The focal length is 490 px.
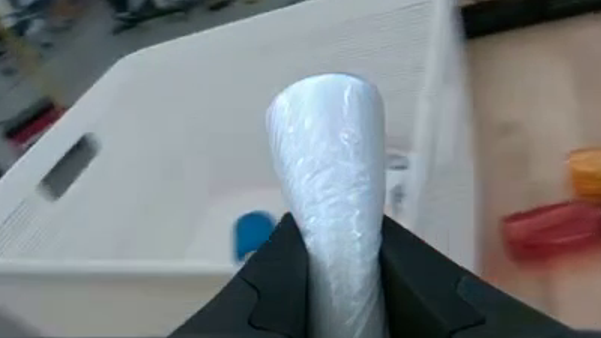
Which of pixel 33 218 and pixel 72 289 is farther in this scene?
pixel 33 218

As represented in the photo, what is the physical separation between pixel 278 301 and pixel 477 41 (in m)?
0.723

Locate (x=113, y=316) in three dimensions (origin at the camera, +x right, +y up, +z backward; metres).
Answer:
(-0.115, -0.090, -0.299)

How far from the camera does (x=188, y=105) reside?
54.8 centimetres

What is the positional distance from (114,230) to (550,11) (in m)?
0.626

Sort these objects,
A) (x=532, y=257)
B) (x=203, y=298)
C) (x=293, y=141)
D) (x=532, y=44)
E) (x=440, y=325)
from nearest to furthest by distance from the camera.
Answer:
(x=440, y=325) < (x=293, y=141) < (x=203, y=298) < (x=532, y=257) < (x=532, y=44)

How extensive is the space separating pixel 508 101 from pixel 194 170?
0.390 meters

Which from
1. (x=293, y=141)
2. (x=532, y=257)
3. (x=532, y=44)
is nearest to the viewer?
(x=293, y=141)

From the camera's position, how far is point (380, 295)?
8.6cm

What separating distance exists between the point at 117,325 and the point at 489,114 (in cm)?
46.4

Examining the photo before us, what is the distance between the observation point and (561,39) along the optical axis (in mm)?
635

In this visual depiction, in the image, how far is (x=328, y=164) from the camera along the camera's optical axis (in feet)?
0.314

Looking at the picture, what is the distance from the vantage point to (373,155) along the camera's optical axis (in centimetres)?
10.0

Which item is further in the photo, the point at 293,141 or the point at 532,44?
the point at 532,44

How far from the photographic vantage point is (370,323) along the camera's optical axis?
8.5 centimetres

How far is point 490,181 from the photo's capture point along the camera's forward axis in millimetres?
504

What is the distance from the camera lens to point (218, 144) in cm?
58.1

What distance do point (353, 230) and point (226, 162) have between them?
0.519m

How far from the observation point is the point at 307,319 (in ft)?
0.260

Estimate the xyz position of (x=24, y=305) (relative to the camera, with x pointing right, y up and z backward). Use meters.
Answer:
(-0.196, -0.097, -0.342)

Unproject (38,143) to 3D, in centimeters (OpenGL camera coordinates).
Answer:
(-24.3, 2.4, -44.1)

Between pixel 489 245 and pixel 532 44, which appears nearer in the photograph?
pixel 489 245

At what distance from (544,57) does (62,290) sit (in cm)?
60.2
